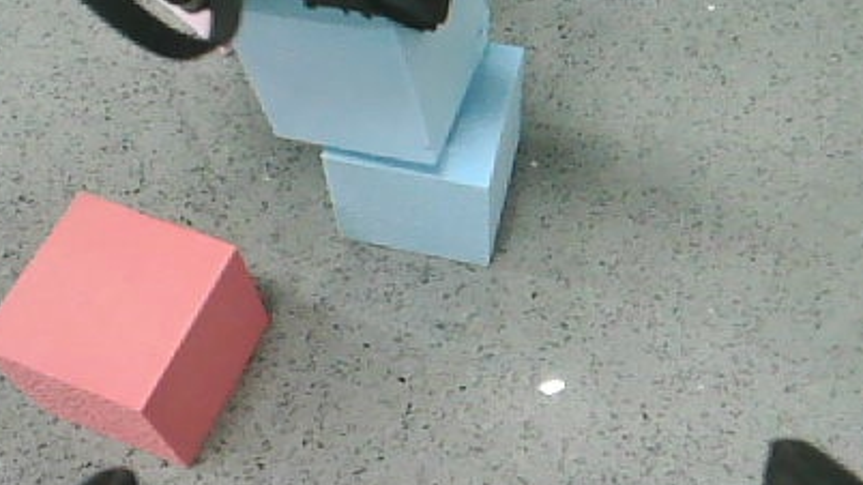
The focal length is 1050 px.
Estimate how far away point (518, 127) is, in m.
0.424
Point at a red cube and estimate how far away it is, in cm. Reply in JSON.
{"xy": [132, 325], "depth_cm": 33.3}
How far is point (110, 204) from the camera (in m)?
0.354
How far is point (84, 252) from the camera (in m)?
0.346
